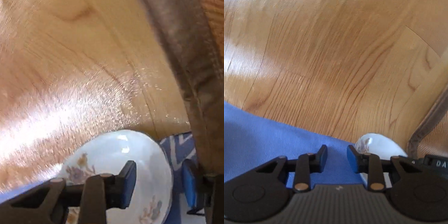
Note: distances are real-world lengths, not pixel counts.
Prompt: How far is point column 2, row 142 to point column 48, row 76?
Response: 163 millimetres

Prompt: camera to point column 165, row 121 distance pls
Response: 213 millimetres

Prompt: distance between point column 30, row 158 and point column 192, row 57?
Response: 254 millimetres

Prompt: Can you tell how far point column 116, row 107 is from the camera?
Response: 236 millimetres

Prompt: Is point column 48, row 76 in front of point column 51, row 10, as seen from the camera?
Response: no

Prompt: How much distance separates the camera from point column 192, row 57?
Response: 157 millimetres

